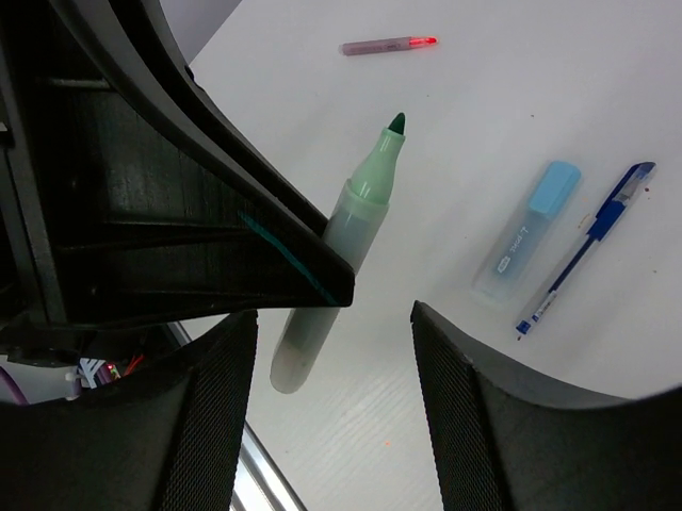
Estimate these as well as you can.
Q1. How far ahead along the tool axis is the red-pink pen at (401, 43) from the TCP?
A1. Estimated 13.8 in.

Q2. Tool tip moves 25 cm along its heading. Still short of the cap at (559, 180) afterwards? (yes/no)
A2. no

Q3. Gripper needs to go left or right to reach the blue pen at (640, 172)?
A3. For the blue pen at (640, 172), it's right.

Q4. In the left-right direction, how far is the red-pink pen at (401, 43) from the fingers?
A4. It's 2.6 in to the right.

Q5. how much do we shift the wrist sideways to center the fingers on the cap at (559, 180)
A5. Close to 6.5 in to the right.

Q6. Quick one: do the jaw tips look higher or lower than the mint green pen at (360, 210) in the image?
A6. In the image, the jaw tips appear lower than the mint green pen at (360, 210).

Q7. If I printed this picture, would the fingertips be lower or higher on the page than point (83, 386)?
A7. In the picture, the fingertips appear higher than point (83, 386).

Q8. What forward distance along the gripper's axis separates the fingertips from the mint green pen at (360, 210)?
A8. Approx. 0.4 in.

